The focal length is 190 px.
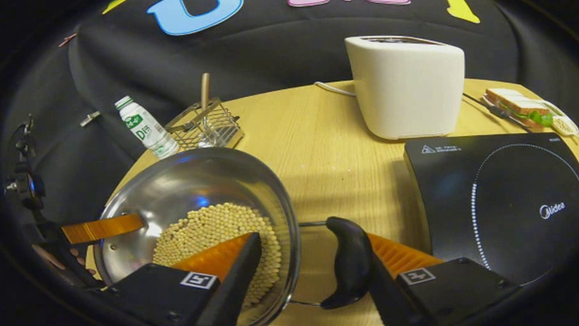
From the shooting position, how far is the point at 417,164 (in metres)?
0.15

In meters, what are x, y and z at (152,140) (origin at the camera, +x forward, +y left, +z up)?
(0.354, 0.321, 0.063)

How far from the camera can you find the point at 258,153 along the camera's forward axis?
31.4cm

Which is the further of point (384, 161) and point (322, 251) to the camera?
point (384, 161)

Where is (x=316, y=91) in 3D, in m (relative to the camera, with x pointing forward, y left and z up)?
(0.453, -0.065, 0.207)

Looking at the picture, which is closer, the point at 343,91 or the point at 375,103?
the point at 375,103

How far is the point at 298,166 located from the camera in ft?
0.86

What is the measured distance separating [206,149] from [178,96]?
620 mm

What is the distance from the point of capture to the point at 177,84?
582 millimetres

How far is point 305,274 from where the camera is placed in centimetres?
14.8

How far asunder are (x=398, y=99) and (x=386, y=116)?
3.4 cm

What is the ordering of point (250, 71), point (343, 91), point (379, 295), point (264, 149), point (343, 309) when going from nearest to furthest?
point (379, 295), point (343, 309), point (264, 149), point (343, 91), point (250, 71)

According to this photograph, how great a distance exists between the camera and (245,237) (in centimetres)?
13.4

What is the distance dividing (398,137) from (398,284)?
0.715 feet

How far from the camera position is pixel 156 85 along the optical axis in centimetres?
55.2

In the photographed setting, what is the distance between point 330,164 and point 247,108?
13.27 inches

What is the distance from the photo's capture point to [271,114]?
1.345ft
